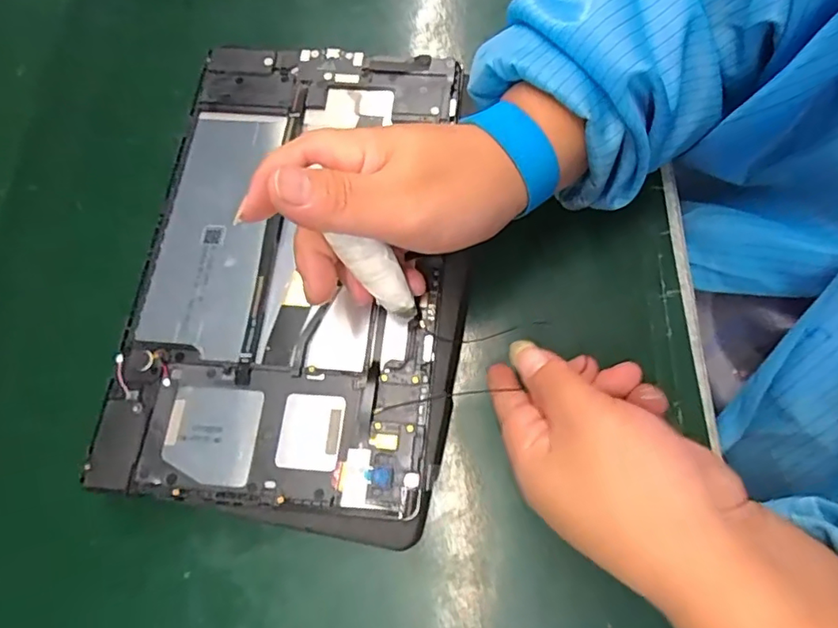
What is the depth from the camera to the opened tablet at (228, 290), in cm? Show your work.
Edge pixels: (345, 50), (250, 518)
Physical span parallel to the image plane ≈ 24.2 cm
Apparent span = √((345 - 250)² + (518 - 50)²) = 478 px
Focal length ≈ 560 px
Distance = focal length · physical span / apparent span = 560 · 24.2 / 478 = 28.4 cm
